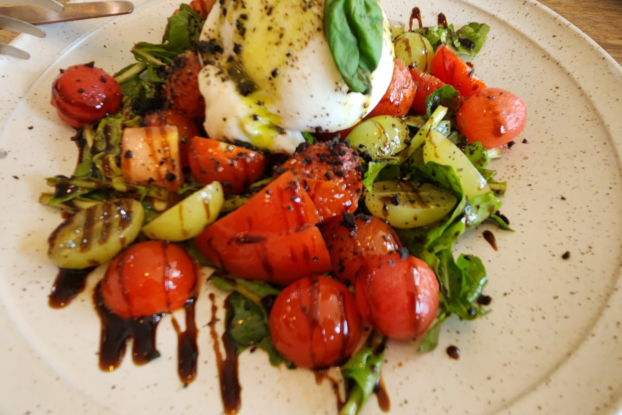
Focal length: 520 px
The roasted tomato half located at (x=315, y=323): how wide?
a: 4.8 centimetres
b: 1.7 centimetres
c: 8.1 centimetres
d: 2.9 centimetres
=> d
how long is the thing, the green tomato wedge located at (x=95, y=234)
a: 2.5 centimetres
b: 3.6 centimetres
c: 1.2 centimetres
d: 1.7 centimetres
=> b
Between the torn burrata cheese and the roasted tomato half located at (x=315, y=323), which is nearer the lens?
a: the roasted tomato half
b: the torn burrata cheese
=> a
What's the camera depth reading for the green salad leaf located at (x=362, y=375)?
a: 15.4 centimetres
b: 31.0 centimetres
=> a
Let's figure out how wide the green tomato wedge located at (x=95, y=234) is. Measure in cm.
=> 1.9 centimetres
